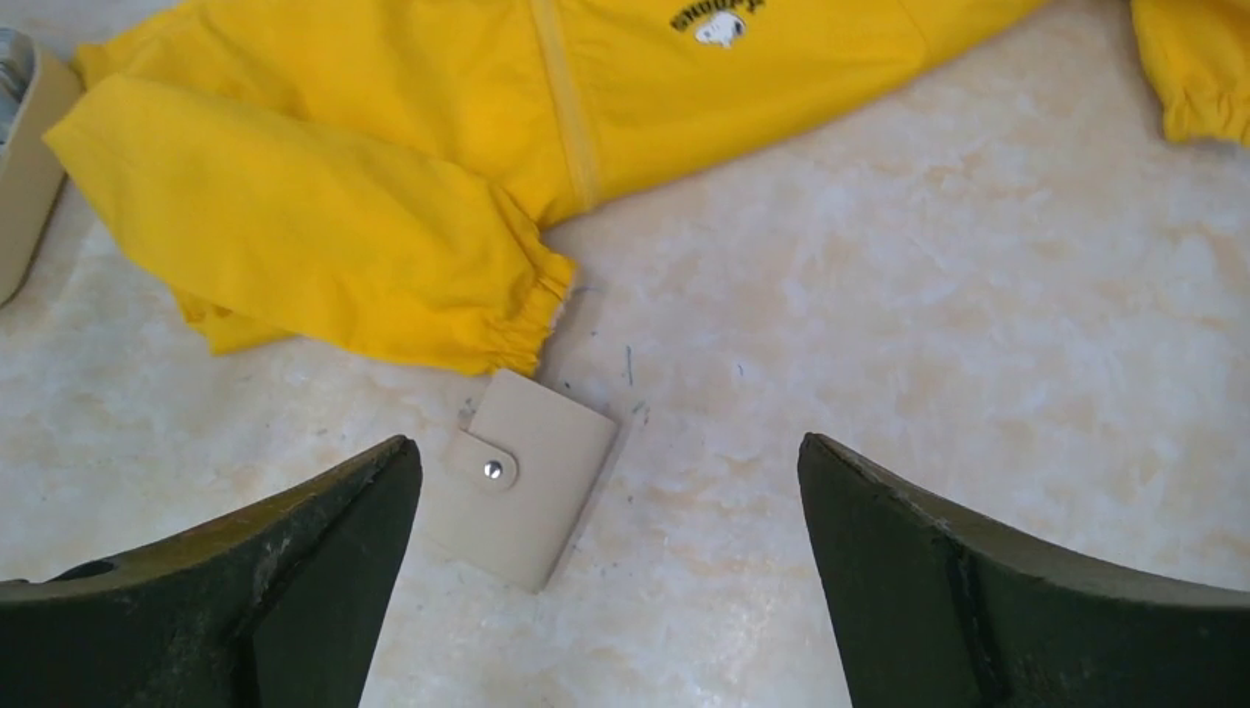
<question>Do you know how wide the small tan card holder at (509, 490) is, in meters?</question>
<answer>roughly 0.081 m</answer>
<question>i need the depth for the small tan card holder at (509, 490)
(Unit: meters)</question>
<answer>roughly 0.349 m</answer>
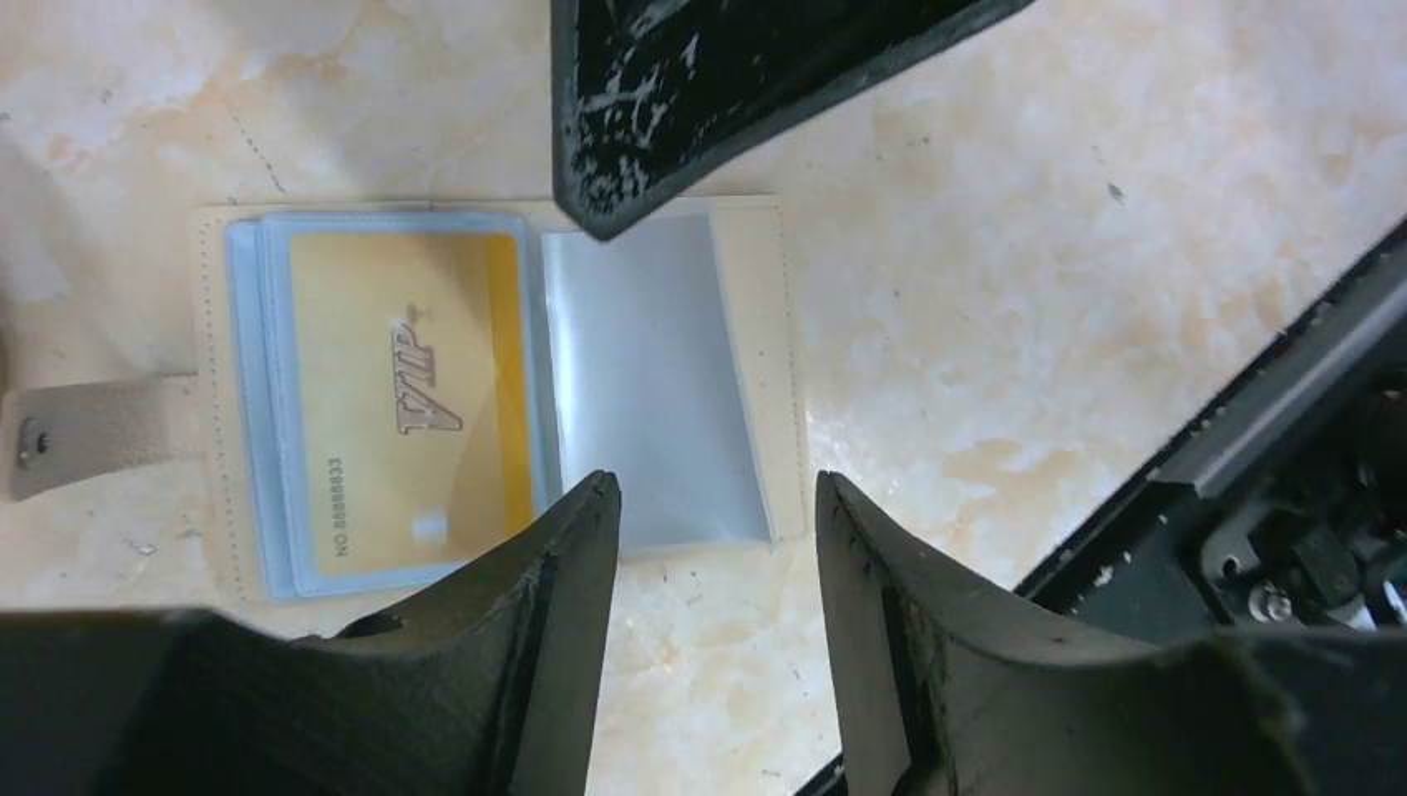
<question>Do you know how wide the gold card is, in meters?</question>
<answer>roughly 0.054 m</answer>
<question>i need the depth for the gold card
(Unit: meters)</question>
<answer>roughly 0.181 m</answer>
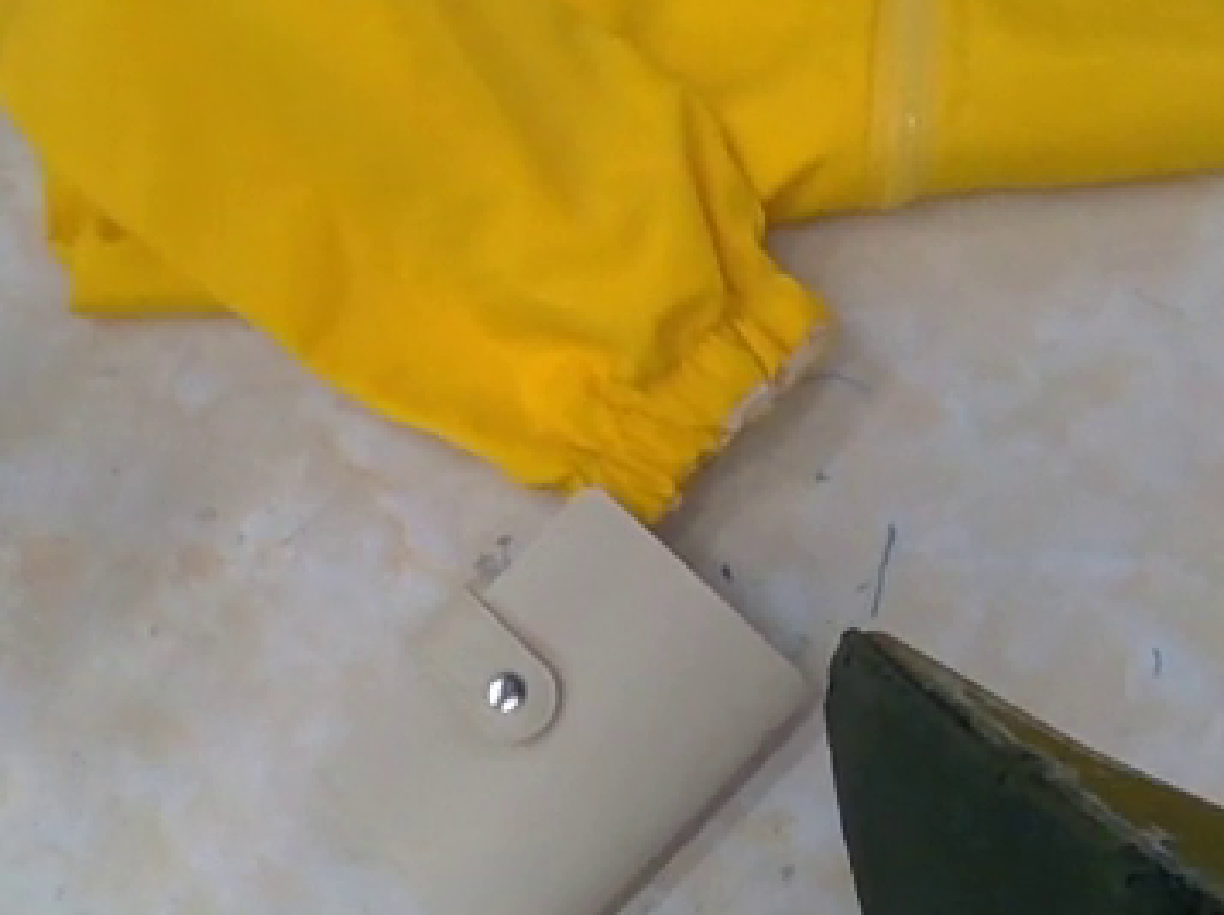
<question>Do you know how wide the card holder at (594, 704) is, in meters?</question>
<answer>roughly 0.101 m</answer>
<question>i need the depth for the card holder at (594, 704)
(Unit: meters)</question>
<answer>roughly 0.360 m</answer>
